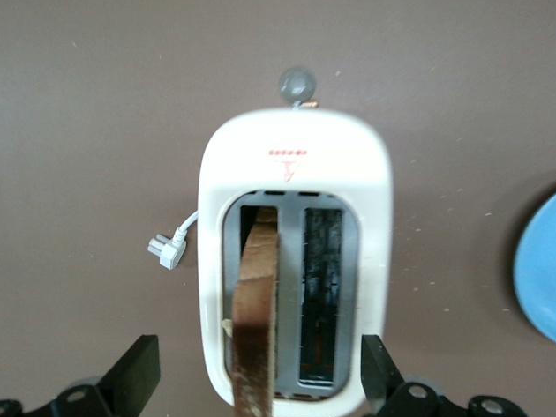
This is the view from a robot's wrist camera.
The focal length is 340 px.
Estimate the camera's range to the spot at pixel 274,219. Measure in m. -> approximately 0.234m
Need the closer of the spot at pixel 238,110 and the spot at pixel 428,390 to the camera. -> the spot at pixel 428,390
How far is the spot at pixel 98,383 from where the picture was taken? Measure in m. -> approximately 0.114m
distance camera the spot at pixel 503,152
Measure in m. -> approximately 0.342m
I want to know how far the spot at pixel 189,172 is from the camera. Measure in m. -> approximately 0.386m
